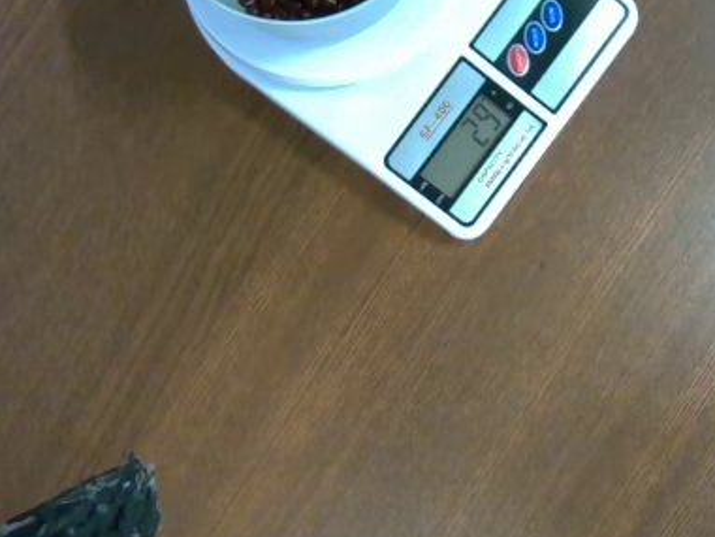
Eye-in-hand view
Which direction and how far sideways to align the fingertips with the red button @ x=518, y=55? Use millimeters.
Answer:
34 to the right
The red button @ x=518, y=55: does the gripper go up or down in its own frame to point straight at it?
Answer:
up
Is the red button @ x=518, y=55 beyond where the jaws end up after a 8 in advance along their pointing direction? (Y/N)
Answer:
Y
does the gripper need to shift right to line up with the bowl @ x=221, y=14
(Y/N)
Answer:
N
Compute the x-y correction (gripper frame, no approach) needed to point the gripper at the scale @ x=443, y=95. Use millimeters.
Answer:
4 to the left / 25 up
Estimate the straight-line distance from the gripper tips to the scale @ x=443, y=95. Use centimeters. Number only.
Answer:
25.0
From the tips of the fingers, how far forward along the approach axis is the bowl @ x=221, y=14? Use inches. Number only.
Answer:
8.7
